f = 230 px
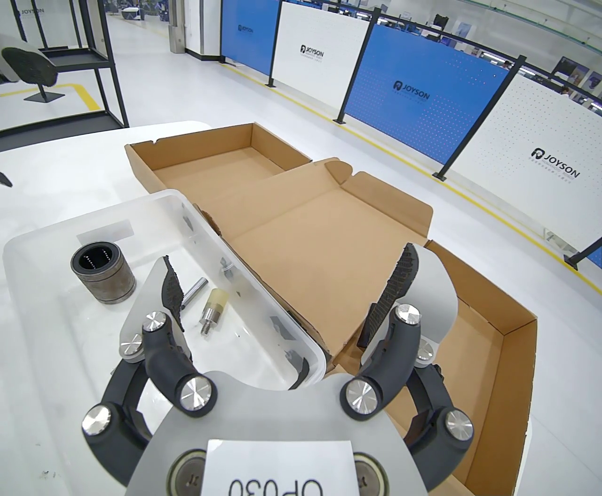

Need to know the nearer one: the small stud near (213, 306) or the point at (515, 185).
In the depth comparison of the small stud near (213, 306) and the point at (515, 185), the closer one is the small stud near (213, 306).
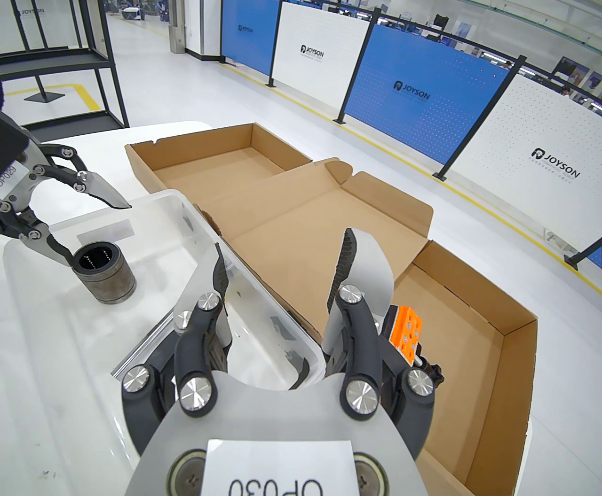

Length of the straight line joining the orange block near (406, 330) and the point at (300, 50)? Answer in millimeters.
The direct distance between the orange block near (406, 330) and the point at (300, 50) works out to 3505 millimeters.
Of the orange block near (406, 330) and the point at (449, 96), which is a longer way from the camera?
Comparing the orange block near (406, 330) with the point at (449, 96), the object at greater depth is the point at (449, 96).
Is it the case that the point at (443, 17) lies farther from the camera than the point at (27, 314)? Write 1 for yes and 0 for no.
1
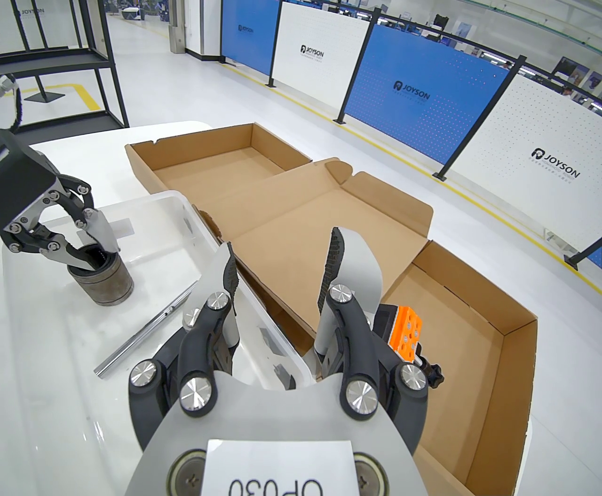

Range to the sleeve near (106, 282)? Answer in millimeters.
The distance from the camera to the sleeve near (106, 282) is 266 millimeters.
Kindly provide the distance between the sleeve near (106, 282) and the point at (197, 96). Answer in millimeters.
The estimated distance from the point at (197, 96) to the sleeve near (106, 282) is 2944 millimeters.
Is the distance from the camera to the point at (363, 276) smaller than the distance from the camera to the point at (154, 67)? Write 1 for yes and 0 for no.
1
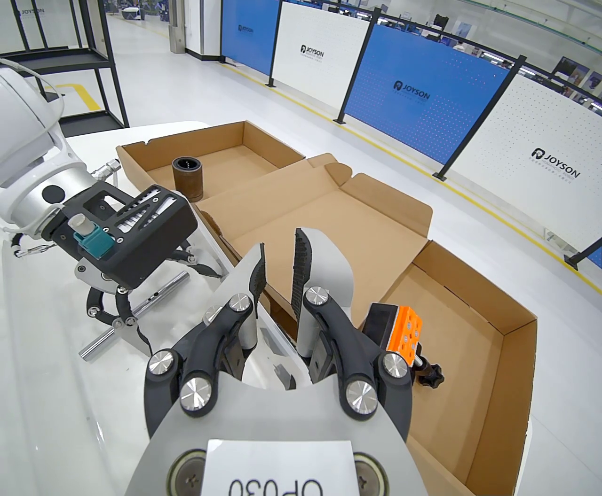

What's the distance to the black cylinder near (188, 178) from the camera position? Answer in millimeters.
Looking through the camera, the black cylinder near (188, 178) is about 411 millimeters away.
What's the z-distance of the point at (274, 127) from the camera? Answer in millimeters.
The distance from the camera to the point at (274, 127) comes out to 2293 millimeters.
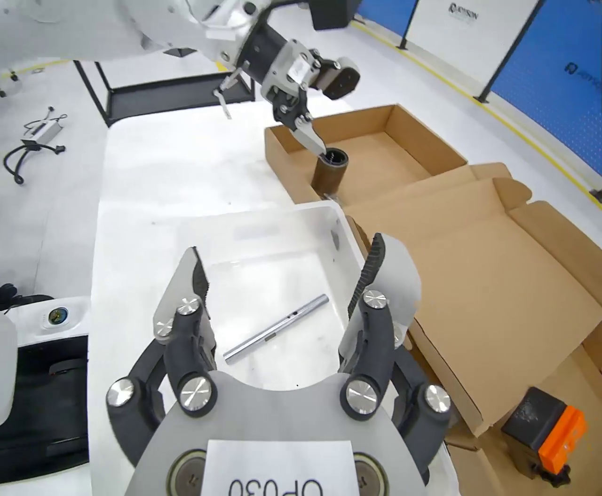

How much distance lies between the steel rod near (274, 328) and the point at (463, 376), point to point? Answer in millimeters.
Taking depth into account, the steel rod near (274, 328) and the point at (463, 376) are 214 millimeters apart.
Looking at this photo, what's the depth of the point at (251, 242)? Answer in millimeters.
Looking through the camera, the point at (251, 242) is about 325 millimeters away.
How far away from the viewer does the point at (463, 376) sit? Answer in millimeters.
The camera sees the point at (463, 376) at a depth of 225 millimeters.
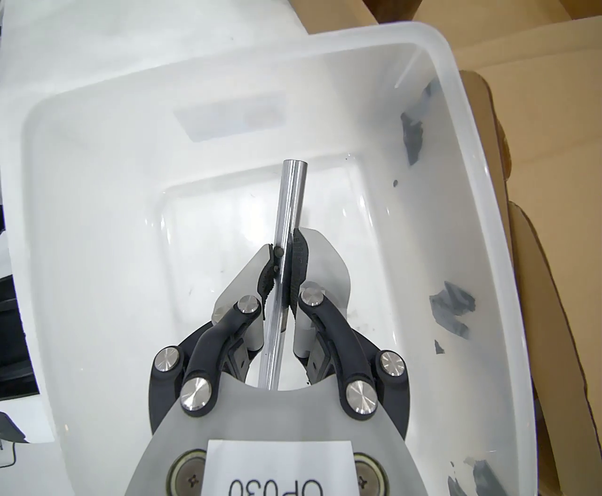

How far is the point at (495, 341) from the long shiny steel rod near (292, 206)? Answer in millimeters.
The Euclidean distance from the point at (495, 341) to the long shiny steel rod near (292, 206) measures 120 millimeters.
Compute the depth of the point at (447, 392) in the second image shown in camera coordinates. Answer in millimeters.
From the look of it, the point at (447, 392) in the second image shown is 301 millimeters from the camera.
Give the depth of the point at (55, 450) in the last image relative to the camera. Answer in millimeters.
Relative to the camera, the point at (55, 450) in the last image sits at a depth of 184 millimeters.
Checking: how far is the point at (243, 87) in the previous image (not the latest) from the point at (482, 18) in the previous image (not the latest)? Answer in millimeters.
The point at (243, 87) in the previous image (not the latest) and the point at (482, 18) in the previous image (not the latest) are 2416 millimeters apart.
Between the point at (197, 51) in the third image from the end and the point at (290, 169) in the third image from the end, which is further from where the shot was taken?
Of the point at (290, 169) in the third image from the end and the point at (197, 51) in the third image from the end, the camera is farther from the point at (197, 51) in the third image from the end.
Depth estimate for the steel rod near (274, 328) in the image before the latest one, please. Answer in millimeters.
The camera sees the steel rod near (274, 328) in the image before the latest one at a depth of 292 millimeters.
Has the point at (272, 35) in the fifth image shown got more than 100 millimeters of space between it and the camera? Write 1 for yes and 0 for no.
1
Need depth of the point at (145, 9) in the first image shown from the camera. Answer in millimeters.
The depth of the point at (145, 9) in the first image shown is 4079 millimeters.
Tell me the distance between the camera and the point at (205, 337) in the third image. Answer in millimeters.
The distance from the camera to the point at (205, 337) in the third image comes out to 76 millimeters.
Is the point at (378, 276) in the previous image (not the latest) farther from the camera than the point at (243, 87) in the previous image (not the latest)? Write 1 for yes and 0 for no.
0
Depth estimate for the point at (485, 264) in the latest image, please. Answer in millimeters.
The distance between the lens and the point at (485, 264) in the latest image is 98 millimeters.
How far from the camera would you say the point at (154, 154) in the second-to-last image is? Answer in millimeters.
The depth at the point at (154, 154) in the second-to-last image is 463 millimeters.
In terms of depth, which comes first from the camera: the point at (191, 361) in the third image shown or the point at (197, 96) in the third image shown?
The point at (191, 361) in the third image shown and the point at (197, 96) in the third image shown differ in depth, and the closer of them is the point at (191, 361) in the third image shown.
